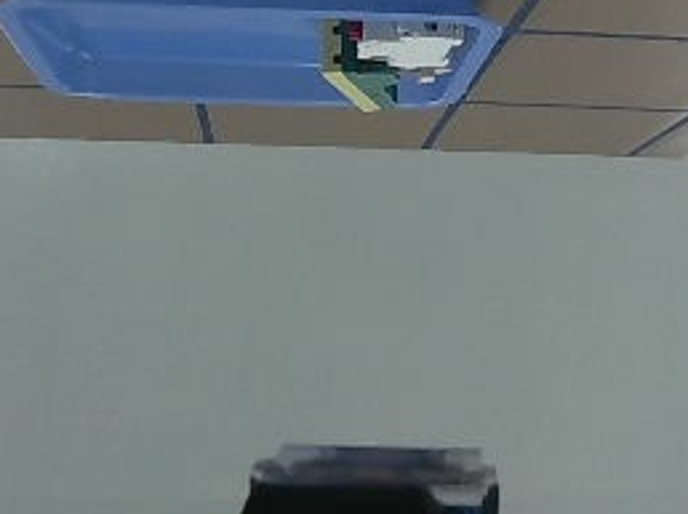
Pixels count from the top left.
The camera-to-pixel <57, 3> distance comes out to 785 mm.
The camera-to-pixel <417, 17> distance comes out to 800 mm.
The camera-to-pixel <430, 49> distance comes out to 842 mm.
